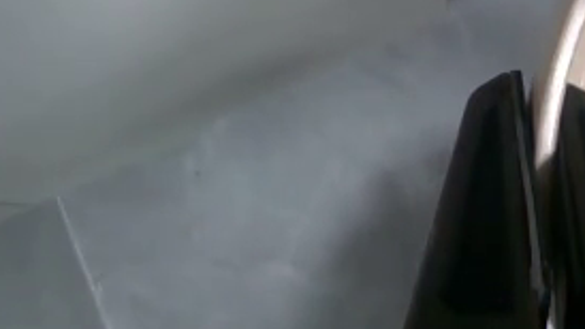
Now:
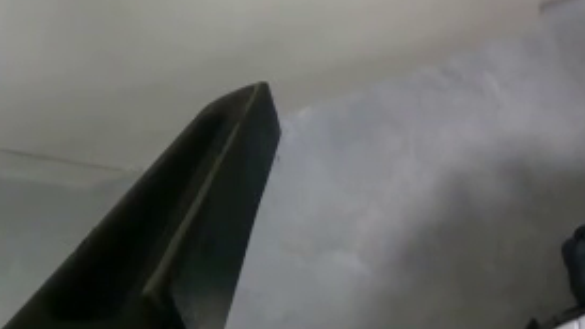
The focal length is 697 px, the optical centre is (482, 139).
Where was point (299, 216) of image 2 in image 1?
[226, 231]
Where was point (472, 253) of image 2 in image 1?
[408, 248]
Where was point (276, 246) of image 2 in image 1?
[205, 264]
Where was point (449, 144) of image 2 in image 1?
[373, 141]
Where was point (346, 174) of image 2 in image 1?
[271, 182]
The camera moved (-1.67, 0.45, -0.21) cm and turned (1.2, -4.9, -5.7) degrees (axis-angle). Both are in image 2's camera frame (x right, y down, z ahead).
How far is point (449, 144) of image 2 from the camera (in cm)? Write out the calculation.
In image 1: (373, 141)
Lens distortion: small
Corrected for the turn = (373, 141) rotated by (-1.2, 4.9, 5.7) degrees = (433, 148)
Parallax in x = 433 − 449 = -16 px
Pixels from centre = 433 − 482 = -49 px
Depth = (focal length × move right − pixels from centre × move ahead) ÷ parallax = (697 × (-1.67) − (-49) × (-0.21)) ÷ (-16) = (-1163.99 − 10.29) ÷ (-16) = -1174.28 ÷ (-16) = 73.4 cm
